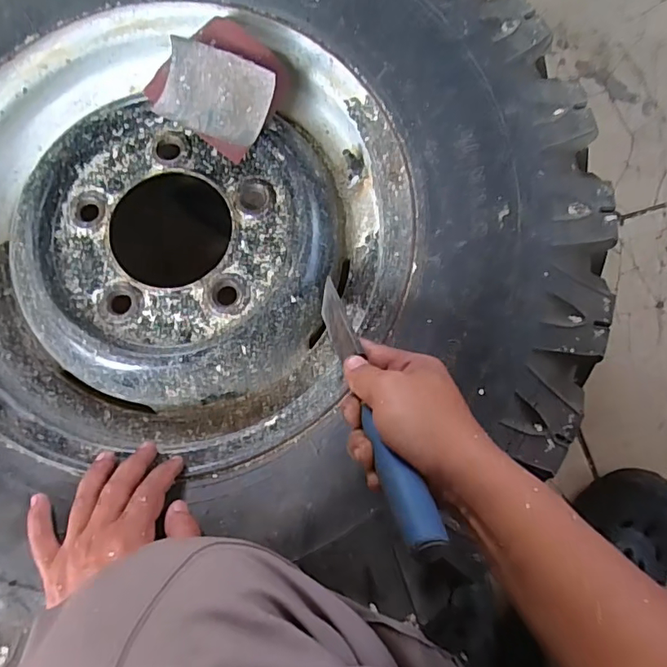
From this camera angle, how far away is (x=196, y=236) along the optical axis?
64.3 cm

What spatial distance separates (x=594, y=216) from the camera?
0.424 meters

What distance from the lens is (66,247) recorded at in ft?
1.549

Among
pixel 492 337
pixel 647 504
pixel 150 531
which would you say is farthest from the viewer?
pixel 647 504

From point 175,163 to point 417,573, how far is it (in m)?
0.419

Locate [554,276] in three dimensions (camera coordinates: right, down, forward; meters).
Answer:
(0.179, -0.046, 0.408)

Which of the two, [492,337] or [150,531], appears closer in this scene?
[150,531]

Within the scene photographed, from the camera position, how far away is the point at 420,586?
38.6 centimetres

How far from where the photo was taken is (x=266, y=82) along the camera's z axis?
45.1 centimetres

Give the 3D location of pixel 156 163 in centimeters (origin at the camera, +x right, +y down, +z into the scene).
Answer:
(-17.0, -16.3, 48.5)

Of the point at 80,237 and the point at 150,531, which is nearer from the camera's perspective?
the point at 150,531

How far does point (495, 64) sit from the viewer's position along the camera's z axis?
441 mm

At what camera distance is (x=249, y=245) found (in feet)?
1.541

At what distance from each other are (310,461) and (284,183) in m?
0.257

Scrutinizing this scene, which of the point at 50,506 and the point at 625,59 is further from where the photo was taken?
the point at 625,59

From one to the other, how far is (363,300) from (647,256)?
396 mm

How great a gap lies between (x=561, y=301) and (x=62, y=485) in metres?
0.424

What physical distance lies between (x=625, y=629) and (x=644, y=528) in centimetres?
36.4

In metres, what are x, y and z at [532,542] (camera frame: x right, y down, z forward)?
(0.101, 0.106, 0.257)

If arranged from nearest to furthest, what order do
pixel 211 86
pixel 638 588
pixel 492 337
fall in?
pixel 638 588 < pixel 492 337 < pixel 211 86

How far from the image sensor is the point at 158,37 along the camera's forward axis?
497 millimetres

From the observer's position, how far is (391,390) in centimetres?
30.9

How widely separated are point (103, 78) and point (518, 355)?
1.581 feet
